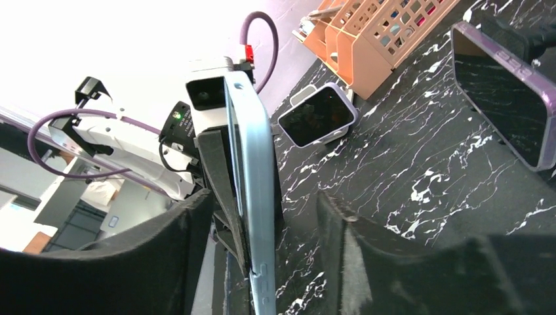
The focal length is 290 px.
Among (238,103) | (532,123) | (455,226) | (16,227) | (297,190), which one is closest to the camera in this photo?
(238,103)

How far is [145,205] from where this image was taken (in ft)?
3.775

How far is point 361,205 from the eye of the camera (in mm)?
381

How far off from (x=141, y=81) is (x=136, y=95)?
48mm

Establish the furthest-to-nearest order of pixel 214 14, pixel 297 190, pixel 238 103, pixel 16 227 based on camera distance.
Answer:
pixel 16 227, pixel 214 14, pixel 297 190, pixel 238 103

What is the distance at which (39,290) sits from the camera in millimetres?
44

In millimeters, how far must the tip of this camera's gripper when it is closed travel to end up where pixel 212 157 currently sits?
107

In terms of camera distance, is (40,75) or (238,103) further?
(40,75)

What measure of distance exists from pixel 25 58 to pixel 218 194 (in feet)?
2.820

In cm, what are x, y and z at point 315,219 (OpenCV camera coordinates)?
(5.7, 9.2, 44.5)

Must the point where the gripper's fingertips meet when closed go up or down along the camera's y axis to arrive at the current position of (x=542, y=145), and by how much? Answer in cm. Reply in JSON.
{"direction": "up", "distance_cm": 2.8}

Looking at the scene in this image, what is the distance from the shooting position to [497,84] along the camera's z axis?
0.229 m

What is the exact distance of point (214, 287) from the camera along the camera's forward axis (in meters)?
0.600

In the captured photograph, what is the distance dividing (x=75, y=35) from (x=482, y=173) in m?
0.926

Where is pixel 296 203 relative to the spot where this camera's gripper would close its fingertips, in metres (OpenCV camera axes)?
(0.039, 0.059, 0.363)

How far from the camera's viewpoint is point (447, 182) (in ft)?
0.979

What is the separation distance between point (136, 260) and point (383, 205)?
32.9cm

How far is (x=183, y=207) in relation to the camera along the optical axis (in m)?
0.112

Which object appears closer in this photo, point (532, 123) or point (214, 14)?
point (532, 123)

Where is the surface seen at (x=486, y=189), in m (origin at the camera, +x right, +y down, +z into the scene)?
(0.194, 0.028, 0.263)

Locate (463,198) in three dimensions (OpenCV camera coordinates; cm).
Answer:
(18.1, 3.7, 27.5)

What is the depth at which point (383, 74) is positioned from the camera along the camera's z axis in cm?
47.6

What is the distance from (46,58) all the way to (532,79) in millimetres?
999

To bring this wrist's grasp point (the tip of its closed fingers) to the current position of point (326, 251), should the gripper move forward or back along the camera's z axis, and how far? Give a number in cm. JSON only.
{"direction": "back", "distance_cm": 3.6}

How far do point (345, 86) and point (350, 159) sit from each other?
19.8 cm

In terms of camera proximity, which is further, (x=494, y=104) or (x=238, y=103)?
(x=494, y=104)

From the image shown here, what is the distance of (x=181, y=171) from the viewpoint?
38.8cm
